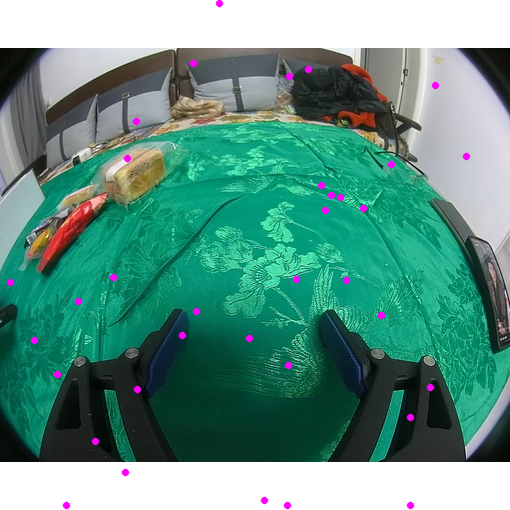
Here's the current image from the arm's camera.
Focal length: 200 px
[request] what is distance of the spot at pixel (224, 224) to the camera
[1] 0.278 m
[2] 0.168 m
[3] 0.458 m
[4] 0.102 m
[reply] 2
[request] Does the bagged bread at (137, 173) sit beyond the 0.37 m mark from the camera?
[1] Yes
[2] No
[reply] 2
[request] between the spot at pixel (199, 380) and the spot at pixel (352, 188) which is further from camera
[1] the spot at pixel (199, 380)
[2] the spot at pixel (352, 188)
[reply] 2
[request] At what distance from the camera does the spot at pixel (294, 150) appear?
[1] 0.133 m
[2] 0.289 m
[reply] 2
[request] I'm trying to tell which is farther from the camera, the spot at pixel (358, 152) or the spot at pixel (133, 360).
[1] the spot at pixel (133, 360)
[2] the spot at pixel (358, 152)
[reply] 2
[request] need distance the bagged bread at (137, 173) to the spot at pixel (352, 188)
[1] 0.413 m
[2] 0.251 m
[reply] 2
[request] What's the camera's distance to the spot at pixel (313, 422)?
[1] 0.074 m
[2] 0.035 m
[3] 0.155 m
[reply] 1
